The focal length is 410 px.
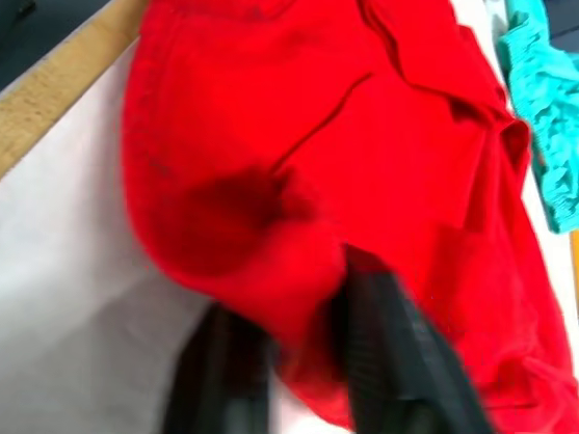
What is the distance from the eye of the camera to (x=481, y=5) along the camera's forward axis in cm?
43.6

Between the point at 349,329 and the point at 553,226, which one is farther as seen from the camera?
the point at 553,226

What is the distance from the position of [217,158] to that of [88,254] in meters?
0.036

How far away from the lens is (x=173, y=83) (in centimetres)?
9.6

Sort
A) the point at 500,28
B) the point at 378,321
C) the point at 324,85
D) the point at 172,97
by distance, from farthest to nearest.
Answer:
the point at 500,28
the point at 324,85
the point at 172,97
the point at 378,321

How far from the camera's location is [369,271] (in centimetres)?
7.4

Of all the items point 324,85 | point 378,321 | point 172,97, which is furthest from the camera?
point 324,85

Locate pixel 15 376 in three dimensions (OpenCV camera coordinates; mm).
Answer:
(-46, 27, 67)

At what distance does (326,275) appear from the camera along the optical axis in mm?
74

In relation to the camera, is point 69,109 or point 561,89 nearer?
point 69,109

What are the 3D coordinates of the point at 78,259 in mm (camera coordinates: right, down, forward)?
(-41, 8, 78)

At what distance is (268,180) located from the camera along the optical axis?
106 mm

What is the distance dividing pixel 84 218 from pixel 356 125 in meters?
0.102

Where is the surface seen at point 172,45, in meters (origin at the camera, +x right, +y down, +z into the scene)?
(-0.028, -0.042, 0.097)

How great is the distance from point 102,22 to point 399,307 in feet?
0.291

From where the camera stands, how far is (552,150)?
45.6 centimetres

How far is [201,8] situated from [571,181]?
1.645ft

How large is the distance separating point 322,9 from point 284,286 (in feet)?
0.427

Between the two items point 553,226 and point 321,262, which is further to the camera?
point 553,226

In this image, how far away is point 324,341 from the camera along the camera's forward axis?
2.92 inches

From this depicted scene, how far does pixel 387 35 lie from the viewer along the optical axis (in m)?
0.209

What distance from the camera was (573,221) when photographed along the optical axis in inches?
18.97
